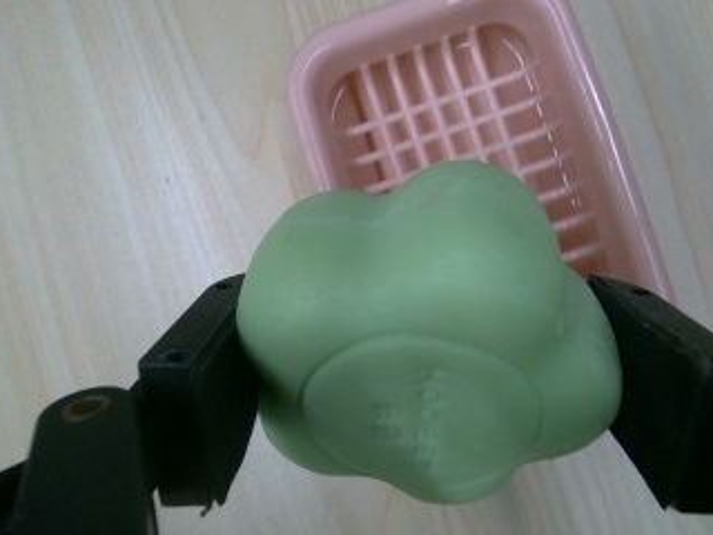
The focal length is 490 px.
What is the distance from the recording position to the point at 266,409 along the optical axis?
81mm

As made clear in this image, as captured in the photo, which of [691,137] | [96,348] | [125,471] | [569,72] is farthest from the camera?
[96,348]

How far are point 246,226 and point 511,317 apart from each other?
0.417ft

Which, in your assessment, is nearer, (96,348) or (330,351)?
(330,351)

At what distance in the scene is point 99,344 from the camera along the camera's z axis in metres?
0.18

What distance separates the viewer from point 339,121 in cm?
16.0

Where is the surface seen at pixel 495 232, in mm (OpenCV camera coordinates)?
(18, -5, 63)

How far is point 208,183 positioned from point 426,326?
0.13 m

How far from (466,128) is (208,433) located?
12.6cm

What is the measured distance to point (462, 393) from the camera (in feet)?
0.22

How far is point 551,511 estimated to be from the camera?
15.8 centimetres

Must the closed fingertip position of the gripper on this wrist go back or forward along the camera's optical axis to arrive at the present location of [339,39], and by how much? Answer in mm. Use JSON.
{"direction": "forward", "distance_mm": 23}

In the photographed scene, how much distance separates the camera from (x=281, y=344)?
70mm

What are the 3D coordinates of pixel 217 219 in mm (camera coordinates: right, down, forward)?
(-49, -17, 174)

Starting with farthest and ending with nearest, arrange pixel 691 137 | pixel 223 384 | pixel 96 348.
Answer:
pixel 96 348, pixel 691 137, pixel 223 384

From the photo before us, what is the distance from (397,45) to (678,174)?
102mm

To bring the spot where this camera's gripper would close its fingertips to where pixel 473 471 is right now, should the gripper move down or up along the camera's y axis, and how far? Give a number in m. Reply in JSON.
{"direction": "down", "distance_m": 0.021}

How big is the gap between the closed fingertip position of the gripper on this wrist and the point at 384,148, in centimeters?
6.9

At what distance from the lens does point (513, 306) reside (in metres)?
0.06

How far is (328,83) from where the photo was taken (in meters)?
0.14

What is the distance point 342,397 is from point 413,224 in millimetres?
27

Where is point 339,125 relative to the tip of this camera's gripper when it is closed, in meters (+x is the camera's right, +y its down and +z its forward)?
(-0.019, -0.055, 0.049)

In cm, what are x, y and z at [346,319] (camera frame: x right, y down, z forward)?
(-0.1, 0.7, 6.6)

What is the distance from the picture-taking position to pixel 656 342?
73 millimetres

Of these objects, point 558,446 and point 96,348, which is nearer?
point 558,446

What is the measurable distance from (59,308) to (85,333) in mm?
14
